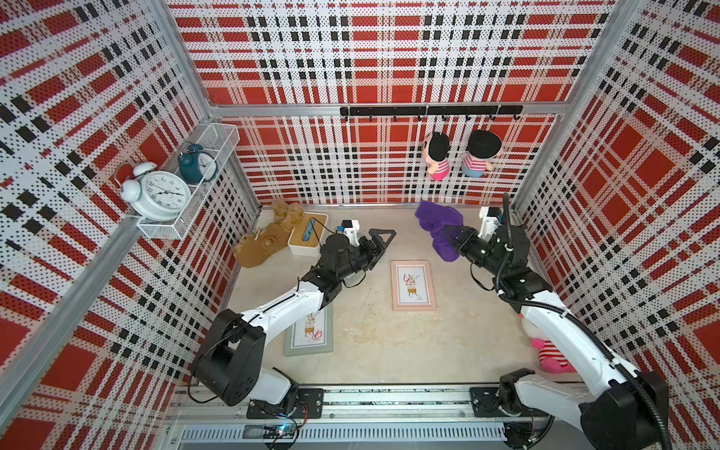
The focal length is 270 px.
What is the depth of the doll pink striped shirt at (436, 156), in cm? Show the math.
Actual span ≈ 17.5 cm
Endpoints: (435, 132), (437, 181)
Apparent span = √((437 − 435)² + (181 − 132)²) = 49 px
Distance from the camera = focal length × actual span ÷ apparent span = 270 × 17.5 ÷ 49 = 96.4 cm
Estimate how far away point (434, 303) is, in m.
0.92
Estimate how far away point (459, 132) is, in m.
1.01
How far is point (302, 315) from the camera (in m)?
0.57
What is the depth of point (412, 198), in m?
1.28
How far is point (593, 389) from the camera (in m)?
0.43
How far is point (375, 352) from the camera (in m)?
0.85
